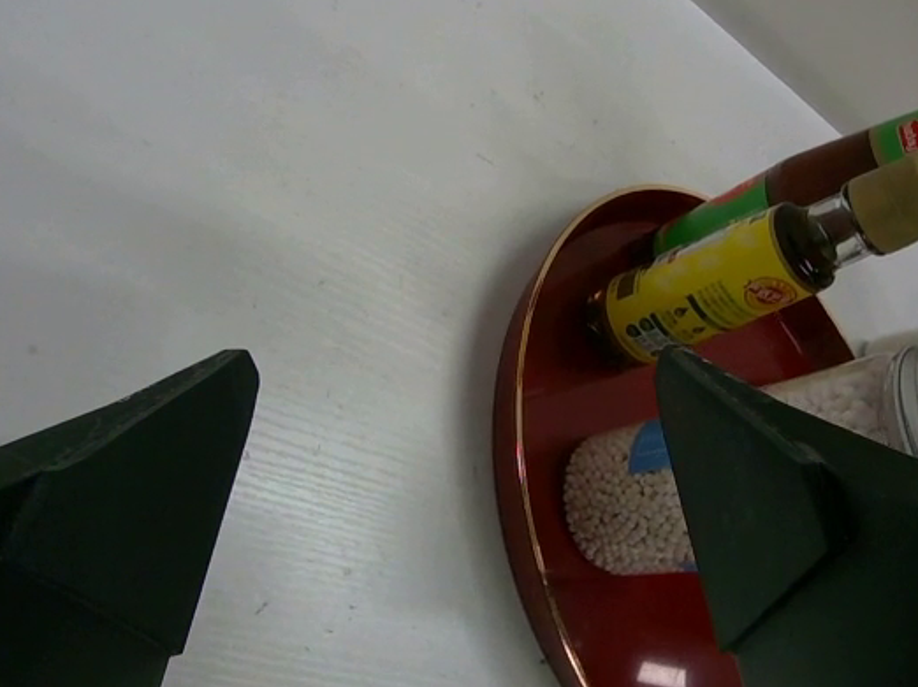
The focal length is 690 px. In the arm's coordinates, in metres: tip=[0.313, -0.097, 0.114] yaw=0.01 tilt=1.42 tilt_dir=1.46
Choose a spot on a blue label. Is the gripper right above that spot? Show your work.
Blue label: pixel (649, 455)
Going straight down, the gripper lands at: (271, 460)
Gap right in the picture ≈ 0.122 m
Gap up in the picture ≈ 0.009 m
Picture right, in the arm's axes = (cos(yaw), sin(yaw)) = (cos(0.01), sin(0.01)) = (1.000, 0.010)
Picture up, in the arm's axes = (-sin(yaw), cos(yaw)) = (-0.010, 1.000)
Move = gap right × picture right + gap up × picture up = 0.122 × (1.000, 0.010) + 0.009 × (-0.010, 1.000) = (0.122, 0.010) m
New position = tip + move = (0.313, -0.097) + (0.122, 0.010) = (0.435, -0.087) m
Distance to move = √(0.122² + 0.010²) = 0.122 m
Lined up (within 0.02 m)? 0.122 ≥ 0.02, so no
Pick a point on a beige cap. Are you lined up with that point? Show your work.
Beige cap: pixel (903, 201)
Going straight down, the gripper lands at: (271, 460)
Gap right in the picture ≈ 0.142 m
Gap up in the picture ≈ 0.074 m
Picture right, in the arm's axes = (cos(yaw), sin(yaw)) = (cos(0.01), sin(0.01)) = (1.000, 0.010)
Picture up, in the arm's axes = (-sin(yaw), cos(yaw)) = (-0.010, 1.000)
Move = gap right × picture right + gap up × picture up = 0.142 × (1.000, 0.010) + 0.074 × (-0.010, 1.000) = (0.141, 0.075) m
New position = tip + move = (0.313, -0.097) + (0.141, 0.075) = (0.454, -0.022) m
Distance to move = √(0.141² + 0.075²) = 0.160 m
Lined up (within 0.02 m)? 0.160 ≥ 0.02, so no
